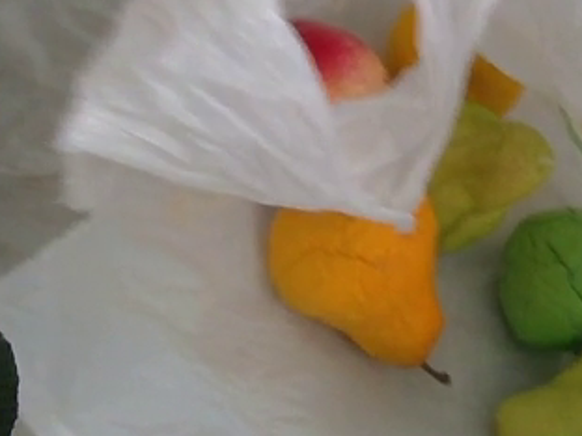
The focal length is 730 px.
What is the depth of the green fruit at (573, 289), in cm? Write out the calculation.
Actual size ≈ 6.4 cm
Edge pixels: (573, 209), (573, 349)
Size in pixels = 349 - 209 = 140 px
Distance from the camera = focal length × actual size / size in pixels = 730 × 6.4 / 140 = 33.4 cm
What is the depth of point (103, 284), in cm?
27.7
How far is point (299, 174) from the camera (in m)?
0.17
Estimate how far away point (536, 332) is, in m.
0.34
